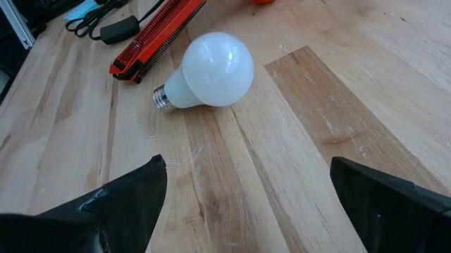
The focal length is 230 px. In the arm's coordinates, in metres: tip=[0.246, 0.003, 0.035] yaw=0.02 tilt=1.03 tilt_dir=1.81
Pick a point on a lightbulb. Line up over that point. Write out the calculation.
Lightbulb: at (210, 81)
Going straight down, the gripper lands at: (270, 198)
Error right in the picture ~ -0.027 m
Error up in the picture ~ 0.075 m
Picture right, in the arm's axes = (cos(yaw), sin(yaw)) = (cos(0.02), sin(0.02)) = (1.000, 0.020)
Picture up, in the arm's axes = (-sin(yaw), cos(yaw)) = (-0.020, 1.000)
Move = error right * picture right + error up * picture up = -0.027 * (1.000, 0.020) + 0.075 * (-0.020, 1.000) = (-0.029, 0.074) m
Target = tip + move = (0.246, 0.003) + (-0.029, 0.074) = (0.217, 0.077) m
Distance to move = sqrt((-0.029)**2 + 0.074**2) = 0.079 m
Lined up before the move (within 0.02 m)? 0.079 >= 0.02, so no
